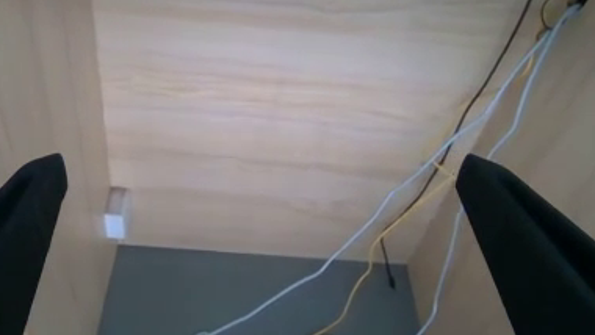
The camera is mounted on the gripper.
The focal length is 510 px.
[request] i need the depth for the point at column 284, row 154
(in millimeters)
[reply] approximately 1066 millimeters
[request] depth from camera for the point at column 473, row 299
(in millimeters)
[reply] approximately 1046 millimeters
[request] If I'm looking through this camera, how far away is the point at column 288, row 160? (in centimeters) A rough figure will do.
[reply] approximately 108 centimeters
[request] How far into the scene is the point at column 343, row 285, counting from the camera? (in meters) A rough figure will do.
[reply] approximately 1.26 meters
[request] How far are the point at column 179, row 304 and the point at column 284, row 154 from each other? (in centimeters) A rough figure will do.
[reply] approximately 41 centimeters
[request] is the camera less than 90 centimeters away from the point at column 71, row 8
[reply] yes
